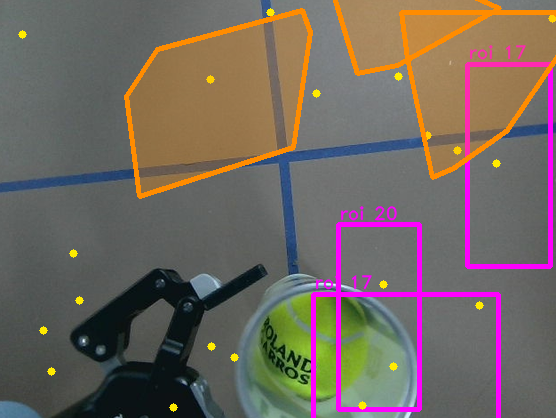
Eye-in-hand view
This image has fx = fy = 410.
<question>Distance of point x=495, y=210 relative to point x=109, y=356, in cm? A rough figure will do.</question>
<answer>35</answer>
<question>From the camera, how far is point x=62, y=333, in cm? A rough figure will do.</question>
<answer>41</answer>
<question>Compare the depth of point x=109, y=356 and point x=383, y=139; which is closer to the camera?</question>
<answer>point x=109, y=356</answer>
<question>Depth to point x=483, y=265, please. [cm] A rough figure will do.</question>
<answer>38</answer>
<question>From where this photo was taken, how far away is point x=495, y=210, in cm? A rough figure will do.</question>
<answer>38</answer>
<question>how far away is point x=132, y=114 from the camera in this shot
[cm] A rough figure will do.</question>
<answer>42</answer>
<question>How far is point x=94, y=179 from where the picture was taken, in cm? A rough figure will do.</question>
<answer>42</answer>
